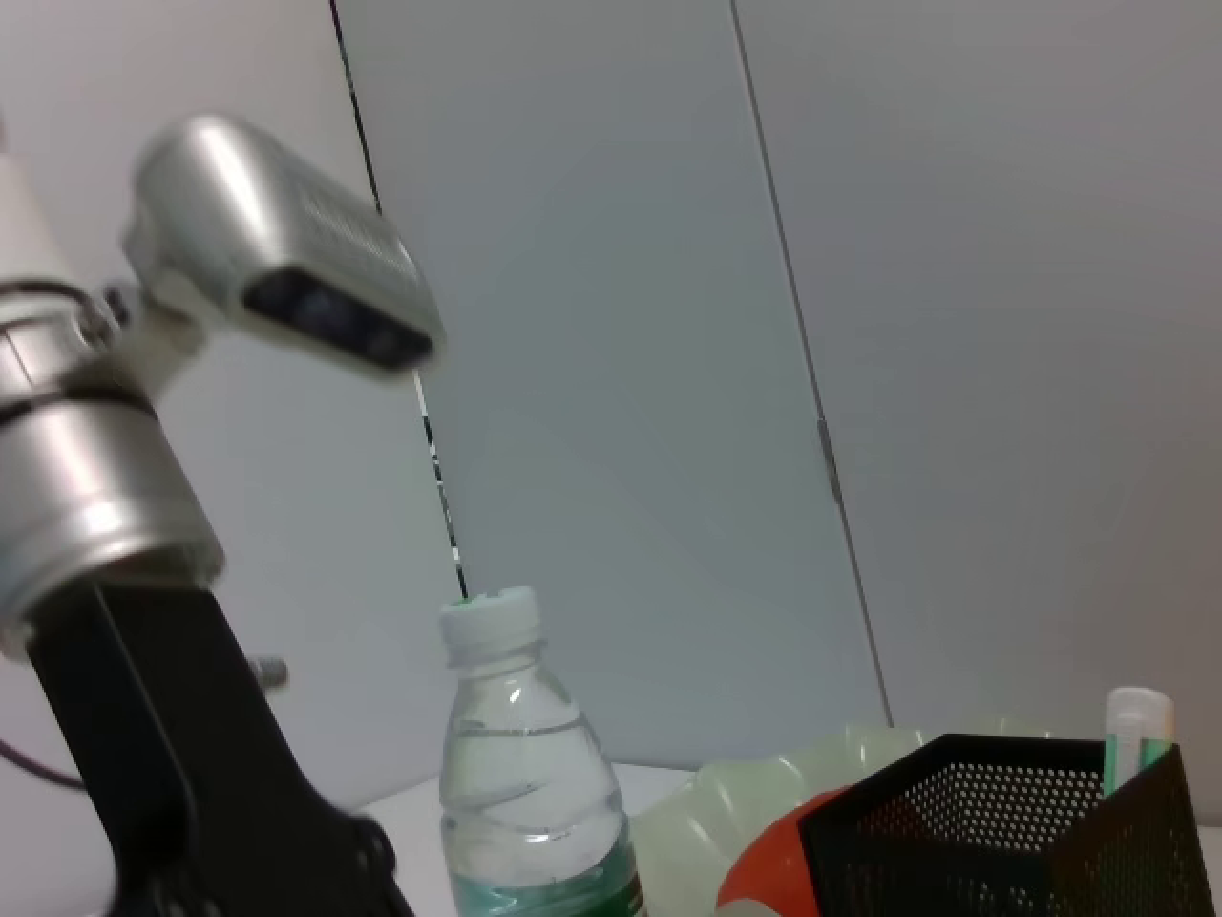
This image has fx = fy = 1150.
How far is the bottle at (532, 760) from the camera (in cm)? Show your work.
True size ≈ 5.2 cm
Edge pixels: (440, 779), (601, 747)
Size in the image = sqrt((601 - 440)^2 + (779 - 747)^2) = 164 px
Distance = focal length * true size / size in the image = 1150 * 5.2 / 164 = 36.5 cm
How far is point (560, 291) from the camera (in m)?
0.79
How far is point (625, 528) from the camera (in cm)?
78.7
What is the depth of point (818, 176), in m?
0.62
